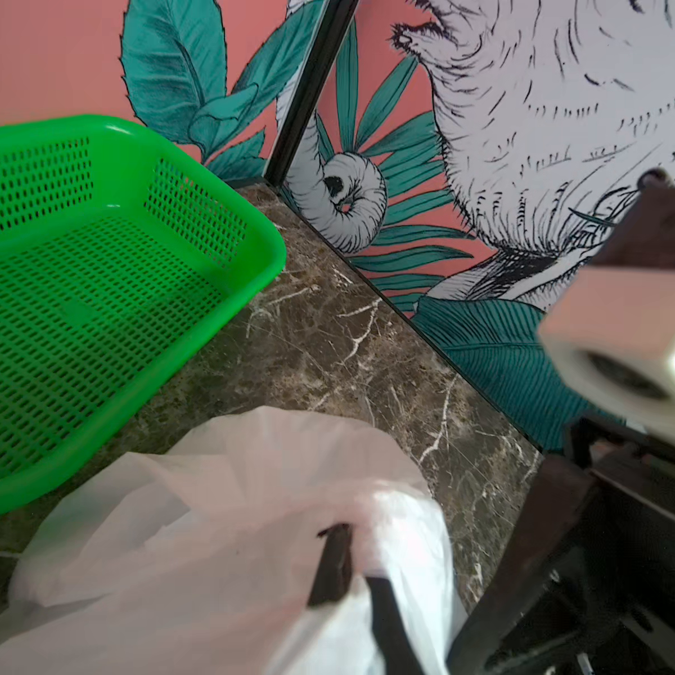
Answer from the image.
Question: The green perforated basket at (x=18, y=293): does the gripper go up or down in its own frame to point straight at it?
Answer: Down.

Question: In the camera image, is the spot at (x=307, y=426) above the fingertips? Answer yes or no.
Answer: Yes.

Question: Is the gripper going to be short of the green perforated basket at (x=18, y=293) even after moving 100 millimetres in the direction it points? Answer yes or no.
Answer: Yes.

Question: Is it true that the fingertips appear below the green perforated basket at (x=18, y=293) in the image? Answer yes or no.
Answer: Yes.

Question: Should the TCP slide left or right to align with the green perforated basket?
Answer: Left.

